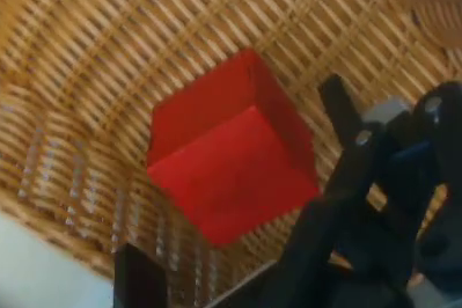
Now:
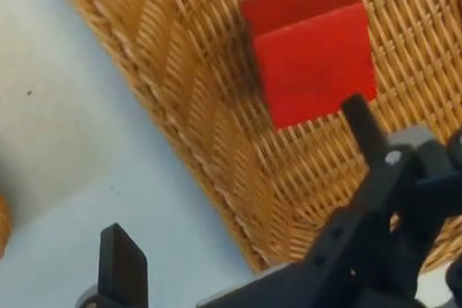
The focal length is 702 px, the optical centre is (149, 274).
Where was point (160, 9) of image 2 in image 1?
[64, 141]
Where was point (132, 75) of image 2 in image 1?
[38, 230]
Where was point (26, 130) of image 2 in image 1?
[2, 261]
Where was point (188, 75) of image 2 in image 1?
[118, 198]
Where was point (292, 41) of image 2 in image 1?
[191, 163]
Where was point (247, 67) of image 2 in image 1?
hidden
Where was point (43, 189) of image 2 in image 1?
out of view
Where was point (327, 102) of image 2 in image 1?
[260, 211]
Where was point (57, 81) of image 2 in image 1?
hidden
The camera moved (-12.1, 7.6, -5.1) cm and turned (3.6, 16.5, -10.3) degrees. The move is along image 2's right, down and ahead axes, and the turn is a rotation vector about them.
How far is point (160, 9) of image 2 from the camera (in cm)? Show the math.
Match in image 1: (64, 141)
Lens distortion: small
With the camera's turn undone = (64, 141) rotated by (-3.6, -16.5, 10.3) degrees = (-128, 145)
Shift in x = -128 − 160 = -288 px
Pixels from centre = -128 − 149 = -277 px
Depth = (focal length × move right − pixels from centre × move ahead) / shift = (702 × (-12.1) − (-277) × (-5.1)) / (-288) = (-8494.2 − 1412.7) / (-288) = -9906.9 / (-288) = 34.4 cm
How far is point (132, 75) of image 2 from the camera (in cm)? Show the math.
Match in image 1: (38, 230)
Lens distortion: small
With the camera's turn undone = (38, 230) rotated by (-3.6, -16.5, 10.3) degrees = (-177, 232)
Shift in x = -177 − 132 = -309 px
Pixels from centre = -177 − 149 = -326 px
Depth = (focal length × move right − pixels from centre × move ahead) / shift = (702 × (-12.1) − (-326) × (-5.1)) / (-309) = (-8494.2 − 1662.6) / (-309) = -10156.8 / (-309) = 32.9 cm
